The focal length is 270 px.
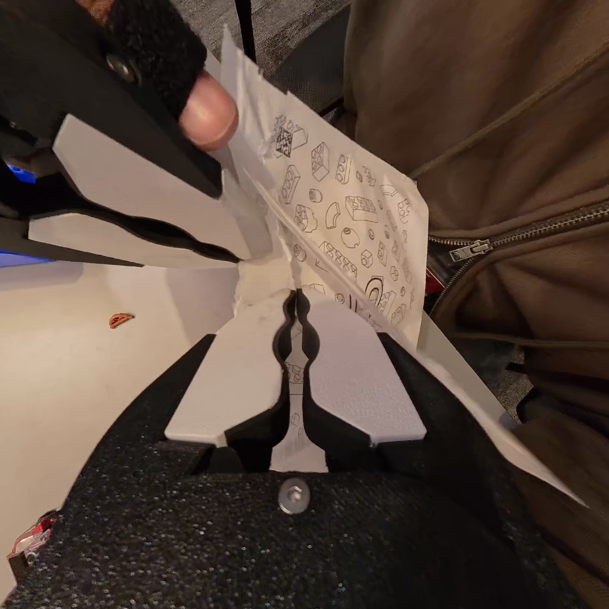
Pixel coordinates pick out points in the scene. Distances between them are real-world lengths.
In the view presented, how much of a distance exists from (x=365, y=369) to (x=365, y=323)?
0.023 metres

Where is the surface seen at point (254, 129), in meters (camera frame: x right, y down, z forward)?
(-0.023, -0.080, 0.126)

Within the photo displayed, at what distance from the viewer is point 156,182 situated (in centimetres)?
8.1

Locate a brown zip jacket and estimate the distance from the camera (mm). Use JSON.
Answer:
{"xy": [499, 161], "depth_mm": 157}

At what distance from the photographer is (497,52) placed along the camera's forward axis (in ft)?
0.442

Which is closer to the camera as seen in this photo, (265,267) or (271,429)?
(271,429)

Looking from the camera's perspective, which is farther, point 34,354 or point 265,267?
point 34,354

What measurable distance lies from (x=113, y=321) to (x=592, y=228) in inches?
12.98

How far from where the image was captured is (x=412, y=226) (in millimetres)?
185

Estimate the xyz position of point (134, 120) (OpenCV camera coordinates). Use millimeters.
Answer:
(-40, -43, 64)

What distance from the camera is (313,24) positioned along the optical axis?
3.927ft

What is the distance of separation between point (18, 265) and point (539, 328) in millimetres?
426

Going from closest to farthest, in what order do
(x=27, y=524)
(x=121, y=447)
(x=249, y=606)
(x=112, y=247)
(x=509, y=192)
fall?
(x=249, y=606) < (x=121, y=447) < (x=112, y=247) < (x=509, y=192) < (x=27, y=524)

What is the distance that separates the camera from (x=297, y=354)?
0.798 ft

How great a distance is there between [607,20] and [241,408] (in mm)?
186

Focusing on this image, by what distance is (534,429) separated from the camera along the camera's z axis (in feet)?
0.828

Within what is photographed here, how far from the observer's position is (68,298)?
241mm

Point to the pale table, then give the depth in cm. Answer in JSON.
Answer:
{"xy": [60, 390], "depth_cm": 23.5}

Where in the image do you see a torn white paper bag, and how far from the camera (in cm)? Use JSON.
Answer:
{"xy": [351, 203], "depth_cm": 15.2}

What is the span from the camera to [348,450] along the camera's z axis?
6.7 cm
